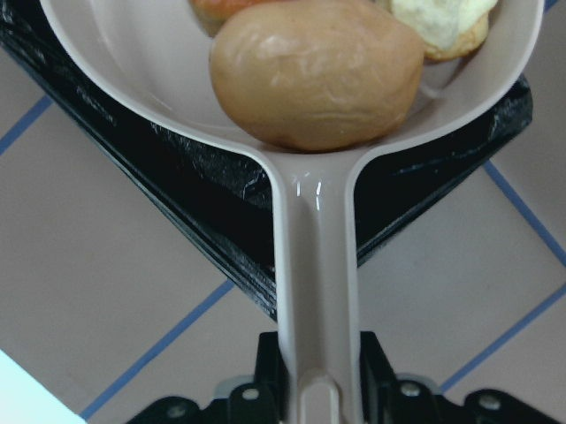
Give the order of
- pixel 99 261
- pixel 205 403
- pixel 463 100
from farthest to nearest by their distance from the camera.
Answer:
pixel 205 403 → pixel 99 261 → pixel 463 100

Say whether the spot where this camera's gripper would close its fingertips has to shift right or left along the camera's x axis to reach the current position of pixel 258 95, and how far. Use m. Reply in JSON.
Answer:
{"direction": "left", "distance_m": 0.023}

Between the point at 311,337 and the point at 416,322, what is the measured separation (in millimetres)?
313

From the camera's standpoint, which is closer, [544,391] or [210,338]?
[210,338]

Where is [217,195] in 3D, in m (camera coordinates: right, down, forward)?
(-0.046, -0.012, 0.275)

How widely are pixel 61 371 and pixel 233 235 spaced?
0.27 m

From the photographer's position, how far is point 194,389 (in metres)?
0.42

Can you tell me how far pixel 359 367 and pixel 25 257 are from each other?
1.216 ft

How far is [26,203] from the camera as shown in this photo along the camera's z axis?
0.38 meters

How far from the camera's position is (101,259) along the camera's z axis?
39.3 centimetres

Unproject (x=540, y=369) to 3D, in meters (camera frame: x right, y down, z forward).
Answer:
(0.270, 0.165, 0.431)

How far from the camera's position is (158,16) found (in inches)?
7.88

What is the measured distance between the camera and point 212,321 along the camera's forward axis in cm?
40.6

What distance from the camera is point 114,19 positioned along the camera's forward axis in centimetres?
19.1

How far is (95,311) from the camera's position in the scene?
1.312 feet

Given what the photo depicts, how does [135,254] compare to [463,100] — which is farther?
[135,254]

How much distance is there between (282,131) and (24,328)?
0.37 meters

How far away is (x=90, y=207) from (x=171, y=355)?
0.17 metres

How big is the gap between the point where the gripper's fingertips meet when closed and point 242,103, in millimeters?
108

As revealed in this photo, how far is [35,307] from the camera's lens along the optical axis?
0.40 m

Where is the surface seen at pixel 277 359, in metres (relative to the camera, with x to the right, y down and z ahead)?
(-0.003, 0.049, 0.137)

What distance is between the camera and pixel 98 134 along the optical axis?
269mm

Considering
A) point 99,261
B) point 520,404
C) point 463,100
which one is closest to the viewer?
point 520,404

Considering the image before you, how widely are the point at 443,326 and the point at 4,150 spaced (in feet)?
1.49

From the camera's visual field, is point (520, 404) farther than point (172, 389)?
No

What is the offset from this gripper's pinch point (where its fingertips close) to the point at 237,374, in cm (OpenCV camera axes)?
(-6.1, 10.5, 25.6)

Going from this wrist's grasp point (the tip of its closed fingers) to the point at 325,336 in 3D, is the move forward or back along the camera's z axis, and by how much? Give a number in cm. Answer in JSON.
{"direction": "back", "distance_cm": 2.2}
